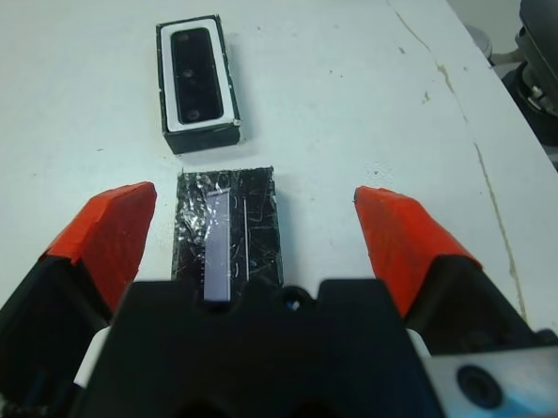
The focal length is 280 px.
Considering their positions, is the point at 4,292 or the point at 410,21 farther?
the point at 410,21

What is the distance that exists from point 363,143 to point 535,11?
7.20 inches

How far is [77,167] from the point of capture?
7.14 inches

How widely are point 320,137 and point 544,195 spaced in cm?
13.9

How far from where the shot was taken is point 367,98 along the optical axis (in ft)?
0.670

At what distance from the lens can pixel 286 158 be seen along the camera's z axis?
0.185 meters

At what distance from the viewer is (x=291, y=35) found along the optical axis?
22.6 cm

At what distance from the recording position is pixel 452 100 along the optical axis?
0.670 ft

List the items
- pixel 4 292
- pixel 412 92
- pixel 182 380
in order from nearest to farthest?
pixel 182 380
pixel 4 292
pixel 412 92

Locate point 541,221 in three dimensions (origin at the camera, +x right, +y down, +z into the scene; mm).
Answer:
(153, 7, 173)

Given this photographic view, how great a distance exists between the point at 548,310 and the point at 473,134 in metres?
0.111

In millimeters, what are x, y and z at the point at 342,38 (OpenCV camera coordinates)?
(48, -131, 225)

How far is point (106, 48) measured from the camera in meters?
0.221

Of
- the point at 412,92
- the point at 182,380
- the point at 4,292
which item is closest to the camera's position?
the point at 182,380

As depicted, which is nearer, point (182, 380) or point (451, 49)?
point (182, 380)

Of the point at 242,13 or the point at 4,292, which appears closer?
the point at 4,292

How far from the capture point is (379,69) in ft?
0.703

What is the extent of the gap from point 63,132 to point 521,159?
30.7 cm

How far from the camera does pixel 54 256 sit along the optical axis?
66 mm

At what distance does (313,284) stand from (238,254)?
1.97 inches

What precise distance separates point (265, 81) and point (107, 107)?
0.383 ft

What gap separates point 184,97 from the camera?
17.6 centimetres

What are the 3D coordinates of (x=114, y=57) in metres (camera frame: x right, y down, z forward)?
(-0.130, -0.119, 0.217)
